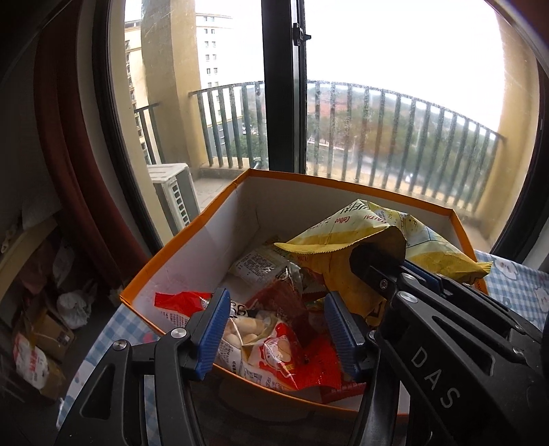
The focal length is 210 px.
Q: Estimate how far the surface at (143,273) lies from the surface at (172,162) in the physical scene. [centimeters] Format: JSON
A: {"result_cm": 256.1}
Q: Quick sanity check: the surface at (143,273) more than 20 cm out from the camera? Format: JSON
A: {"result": false}
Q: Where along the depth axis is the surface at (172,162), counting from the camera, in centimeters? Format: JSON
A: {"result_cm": 221.3}
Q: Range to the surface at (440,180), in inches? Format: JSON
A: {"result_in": 16.7}
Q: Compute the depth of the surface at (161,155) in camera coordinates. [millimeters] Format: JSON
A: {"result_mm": 2089}
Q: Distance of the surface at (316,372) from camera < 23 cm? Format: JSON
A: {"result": true}
